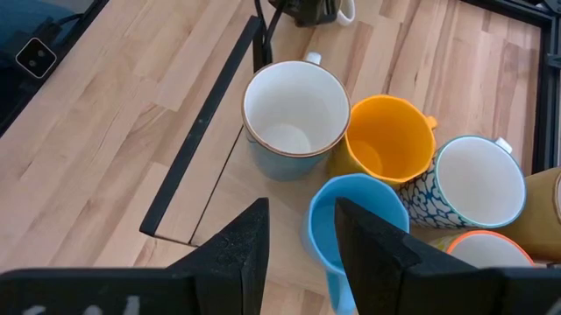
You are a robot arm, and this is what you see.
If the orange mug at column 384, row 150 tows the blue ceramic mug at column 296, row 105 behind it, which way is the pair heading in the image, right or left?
right
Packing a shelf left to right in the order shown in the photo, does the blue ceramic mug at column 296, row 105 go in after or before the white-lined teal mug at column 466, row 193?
before
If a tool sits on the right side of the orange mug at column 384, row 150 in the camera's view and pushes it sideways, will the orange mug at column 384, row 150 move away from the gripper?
no
